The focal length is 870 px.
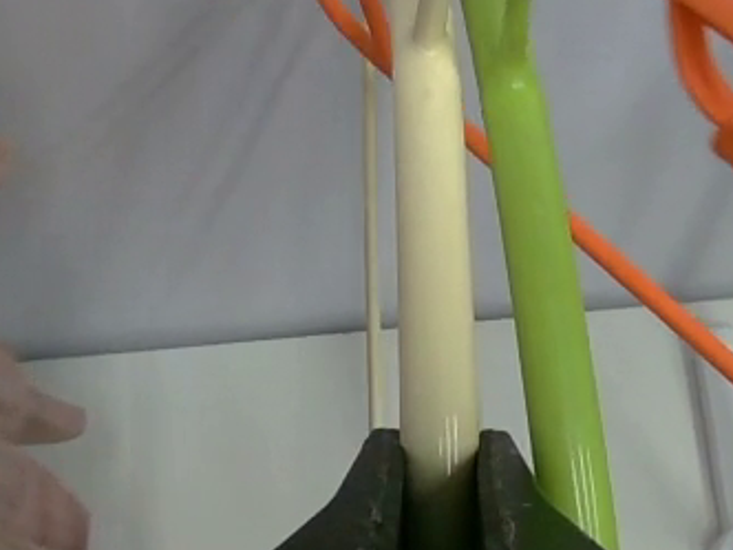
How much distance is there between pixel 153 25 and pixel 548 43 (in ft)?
0.643

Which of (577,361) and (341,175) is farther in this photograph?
(341,175)

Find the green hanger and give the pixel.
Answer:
(542,297)

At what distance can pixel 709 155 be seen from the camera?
1.763 feet

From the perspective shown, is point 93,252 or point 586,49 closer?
point 586,49

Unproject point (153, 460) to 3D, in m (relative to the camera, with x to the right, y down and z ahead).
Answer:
(-0.150, 0.130, 0.610)

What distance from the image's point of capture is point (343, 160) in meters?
0.512

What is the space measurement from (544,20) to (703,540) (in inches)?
14.59

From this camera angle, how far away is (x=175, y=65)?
1.459ft

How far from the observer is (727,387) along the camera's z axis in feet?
2.055

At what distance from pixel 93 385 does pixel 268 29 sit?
328 millimetres

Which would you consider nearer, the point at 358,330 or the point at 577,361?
the point at 577,361

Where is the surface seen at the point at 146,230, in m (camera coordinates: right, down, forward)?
(-0.136, -0.027, 0.552)

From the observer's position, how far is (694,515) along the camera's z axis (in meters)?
0.582

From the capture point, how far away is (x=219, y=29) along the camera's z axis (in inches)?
16.86

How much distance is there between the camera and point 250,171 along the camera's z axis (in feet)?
1.682

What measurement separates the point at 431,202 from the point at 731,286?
1.976ft

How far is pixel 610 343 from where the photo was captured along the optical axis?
2.168 ft
